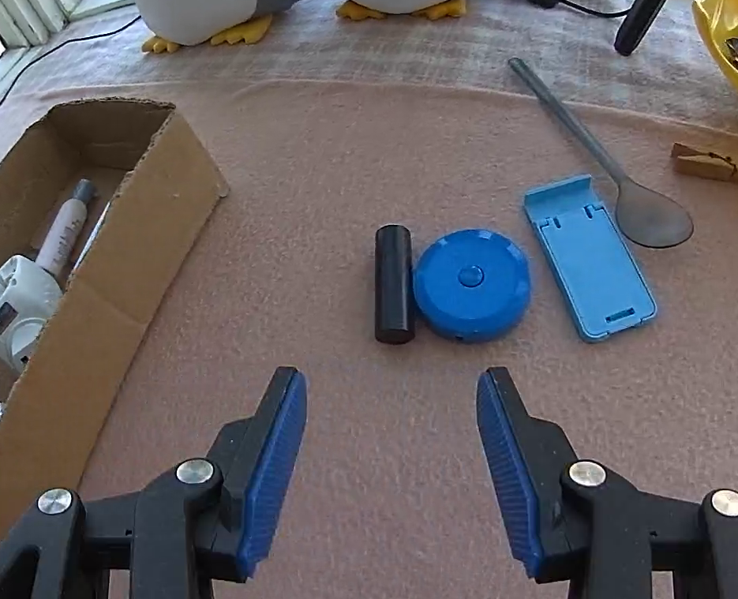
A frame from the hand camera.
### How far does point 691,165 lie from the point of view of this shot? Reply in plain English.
8.0 inches from the camera.

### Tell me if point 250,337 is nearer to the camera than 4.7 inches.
No

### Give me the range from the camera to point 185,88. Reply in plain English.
13.8 inches or so.

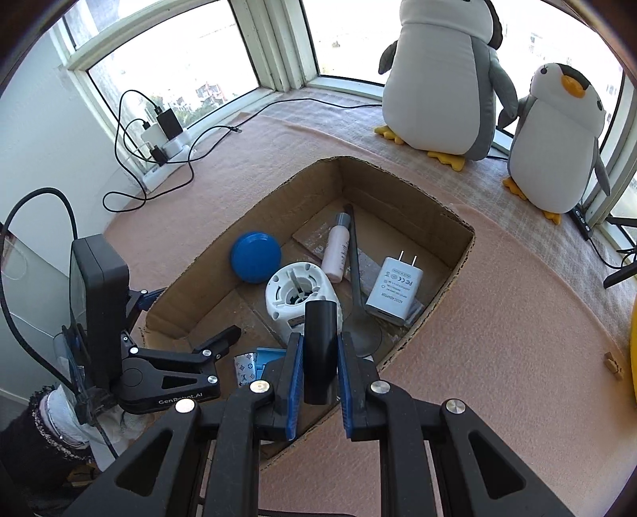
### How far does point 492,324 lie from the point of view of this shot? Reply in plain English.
7.4 inches from the camera.

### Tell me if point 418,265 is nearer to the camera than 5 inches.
No

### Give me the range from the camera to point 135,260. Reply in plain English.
12.6 inches or so.

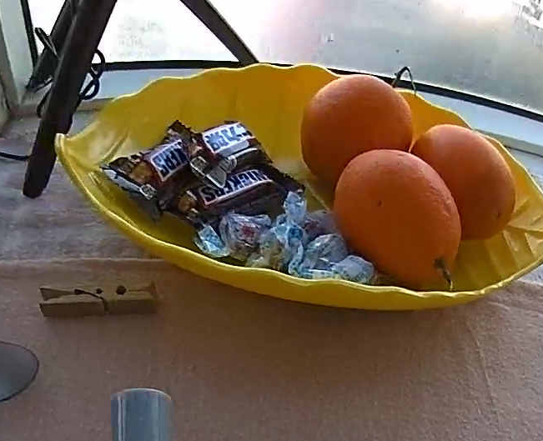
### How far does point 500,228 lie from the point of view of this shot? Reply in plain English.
12.0 inches from the camera.

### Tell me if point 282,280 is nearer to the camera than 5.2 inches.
No

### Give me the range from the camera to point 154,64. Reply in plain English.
16.8 inches or so.

